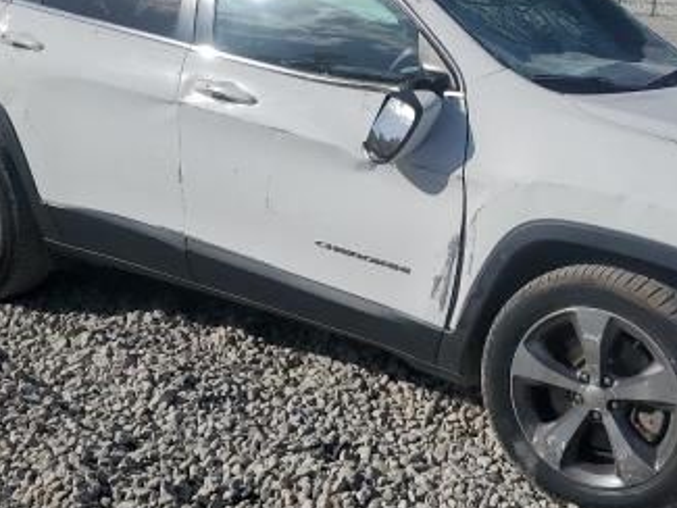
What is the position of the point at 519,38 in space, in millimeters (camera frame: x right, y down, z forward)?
(628, -748, 3863)

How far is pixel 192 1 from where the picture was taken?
423 centimetres

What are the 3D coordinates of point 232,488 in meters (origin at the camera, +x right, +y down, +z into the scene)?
(-0.32, 0.72, 3.54)

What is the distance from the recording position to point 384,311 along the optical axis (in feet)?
12.3

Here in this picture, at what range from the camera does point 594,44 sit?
4175 mm

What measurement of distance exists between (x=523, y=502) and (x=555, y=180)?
101cm

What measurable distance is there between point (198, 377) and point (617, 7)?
7.61 feet

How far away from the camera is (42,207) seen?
466 centimetres

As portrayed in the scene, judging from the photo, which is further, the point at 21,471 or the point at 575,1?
the point at 575,1

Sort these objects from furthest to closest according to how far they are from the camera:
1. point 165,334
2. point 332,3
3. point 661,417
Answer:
point 165,334 → point 332,3 → point 661,417

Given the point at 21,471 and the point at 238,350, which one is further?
the point at 238,350

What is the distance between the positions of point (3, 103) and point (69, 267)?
806mm

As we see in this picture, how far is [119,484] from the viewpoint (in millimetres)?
3550

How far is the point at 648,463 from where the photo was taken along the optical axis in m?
3.27

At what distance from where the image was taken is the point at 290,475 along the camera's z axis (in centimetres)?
361

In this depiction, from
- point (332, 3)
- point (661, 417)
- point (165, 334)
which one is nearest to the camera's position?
point (661, 417)

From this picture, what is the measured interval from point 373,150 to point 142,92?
3.52ft

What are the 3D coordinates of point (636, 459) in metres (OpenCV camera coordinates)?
(0.88, 0.61, 3.28)

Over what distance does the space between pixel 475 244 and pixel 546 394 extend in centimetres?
52

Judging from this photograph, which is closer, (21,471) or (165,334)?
(21,471)

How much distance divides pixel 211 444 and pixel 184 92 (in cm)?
126

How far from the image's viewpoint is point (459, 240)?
139 inches

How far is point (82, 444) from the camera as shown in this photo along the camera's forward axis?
3.79 meters
